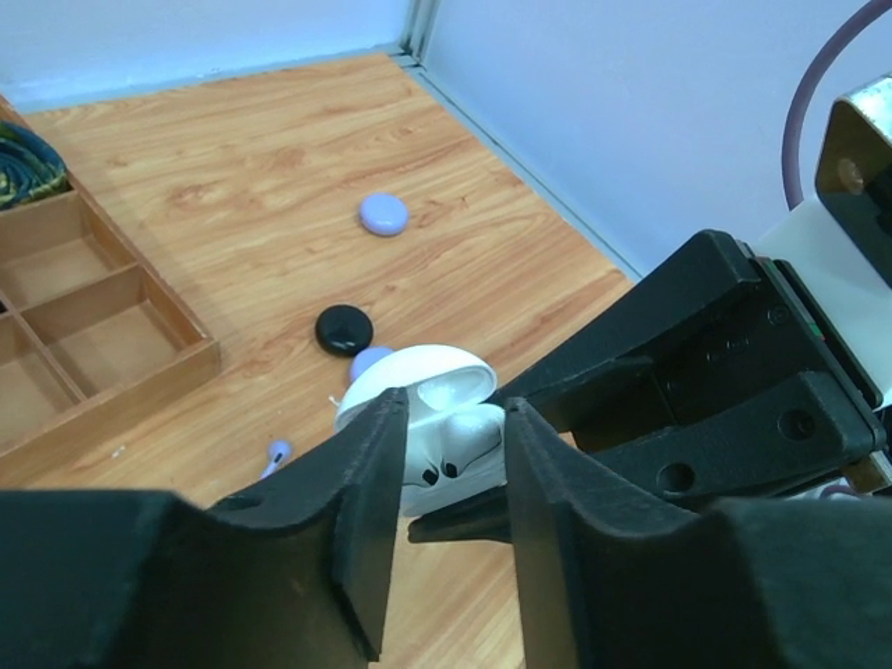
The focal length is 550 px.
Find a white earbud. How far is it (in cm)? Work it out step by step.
Pixel: (471, 431)
Edges: (453, 414), (482, 455)
Span in the image = sqrt((482 - 453)^2 + (455 - 414)^2) = 50 px
Physical span ≈ 1.4 cm
Distance = focal length * physical span / span in the image = 550 * 1.4 / 50 = 15.4 cm
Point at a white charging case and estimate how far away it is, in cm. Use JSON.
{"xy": [448, 379], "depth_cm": 14.8}
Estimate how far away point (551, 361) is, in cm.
17.3
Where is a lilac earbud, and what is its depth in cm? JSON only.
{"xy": [280, 449], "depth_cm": 39.1}
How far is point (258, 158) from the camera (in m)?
0.562
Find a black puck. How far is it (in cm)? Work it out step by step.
Pixel: (344, 331)
Edges: (315, 330), (372, 330)
Span in the image = 372 - 315 = 57 px
Physical span ≈ 4.7 cm
Distance = focal length * physical span / span in the image = 550 * 4.7 / 57 = 45.4 cm
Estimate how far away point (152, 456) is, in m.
0.371
